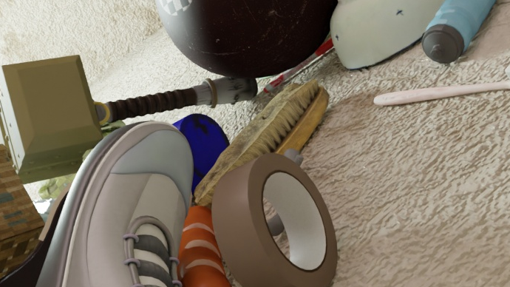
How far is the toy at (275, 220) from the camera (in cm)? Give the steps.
Opposite edges: (295, 149), (274, 236)
Real span parallel to the image plane ~ 7.5 cm
Span in pixels = sqrt((295 - 274)**2 + (236 - 149)**2) = 89 px
Focal length ~ 680 px
Distance from the camera = focal length * real span / span in pixels = 680 * 7.5 / 89 = 57.3 cm
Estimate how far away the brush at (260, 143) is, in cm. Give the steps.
Opposite edges: (201, 206), (321, 86)
Real span parallel to the image plane ~ 16.7 cm
Span in pixels = sqrt((321 - 201)**2 + (206 - 86)**2) = 170 px
Distance from the camera = focal length * real span / span in pixels = 680 * 16.7 / 170 = 66.8 cm
